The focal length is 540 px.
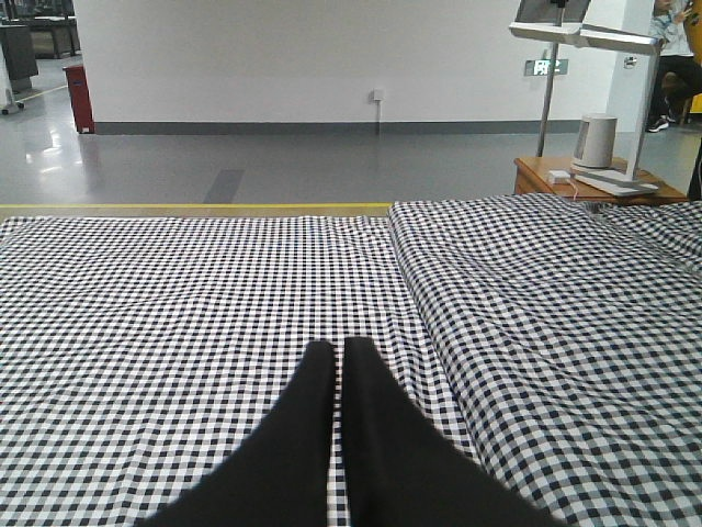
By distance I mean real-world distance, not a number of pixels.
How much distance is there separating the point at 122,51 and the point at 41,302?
3672 millimetres

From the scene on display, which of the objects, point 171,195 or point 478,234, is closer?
point 478,234

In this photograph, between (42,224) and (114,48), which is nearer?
(42,224)

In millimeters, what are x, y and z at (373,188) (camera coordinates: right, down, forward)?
(213, -319, 3236)

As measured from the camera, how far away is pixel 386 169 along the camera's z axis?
140.06 inches

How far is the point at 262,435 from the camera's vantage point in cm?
8.3

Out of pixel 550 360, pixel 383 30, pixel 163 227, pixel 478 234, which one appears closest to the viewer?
pixel 550 360

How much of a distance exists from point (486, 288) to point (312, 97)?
365.5 cm

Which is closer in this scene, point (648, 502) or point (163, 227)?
point (648, 502)

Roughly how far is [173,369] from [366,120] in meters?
3.819

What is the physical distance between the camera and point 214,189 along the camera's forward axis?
10.620 ft

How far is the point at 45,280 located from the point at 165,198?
6.608ft

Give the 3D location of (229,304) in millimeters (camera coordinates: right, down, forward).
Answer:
(-207, 120, 1044)

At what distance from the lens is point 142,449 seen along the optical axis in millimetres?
704

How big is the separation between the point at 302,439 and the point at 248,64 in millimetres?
4456

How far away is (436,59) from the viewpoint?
4.261 meters

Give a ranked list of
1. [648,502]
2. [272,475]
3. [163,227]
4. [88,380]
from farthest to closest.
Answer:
[163,227] → [88,380] → [648,502] → [272,475]

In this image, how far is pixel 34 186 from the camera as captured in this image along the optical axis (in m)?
3.359

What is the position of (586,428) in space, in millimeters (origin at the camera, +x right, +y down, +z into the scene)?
(283, 213, 626)

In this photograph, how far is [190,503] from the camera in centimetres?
6.4

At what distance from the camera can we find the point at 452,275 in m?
1.019

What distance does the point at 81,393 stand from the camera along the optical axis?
80.7cm

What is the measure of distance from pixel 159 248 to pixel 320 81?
10.831 ft
